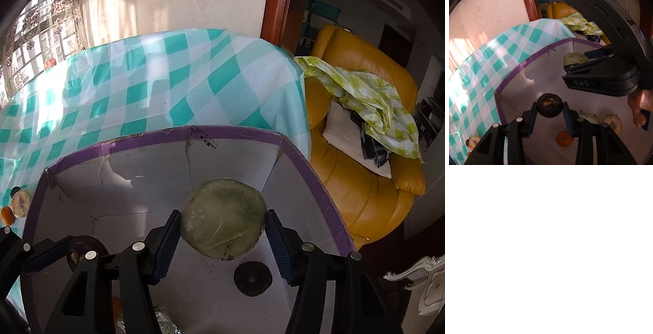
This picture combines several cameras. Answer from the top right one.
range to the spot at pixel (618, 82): 4.2 cm
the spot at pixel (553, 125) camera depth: 17.9 cm
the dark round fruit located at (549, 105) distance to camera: 10.6 cm
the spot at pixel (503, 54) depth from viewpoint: 36.1 cm
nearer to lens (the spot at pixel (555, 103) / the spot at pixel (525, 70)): The spot at pixel (555, 103)
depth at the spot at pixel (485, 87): 30.4 cm
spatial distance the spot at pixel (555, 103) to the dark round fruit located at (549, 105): 0.8 cm
